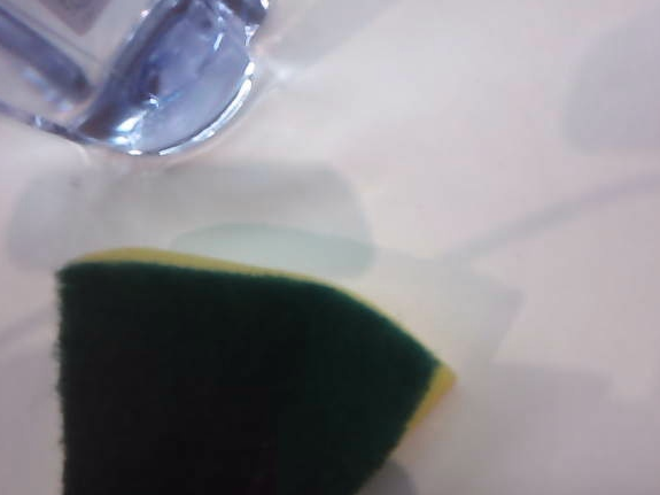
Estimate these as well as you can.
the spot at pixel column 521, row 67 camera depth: 10.7 cm
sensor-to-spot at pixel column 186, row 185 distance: 12.3 cm
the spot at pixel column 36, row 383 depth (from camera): 12.7 cm
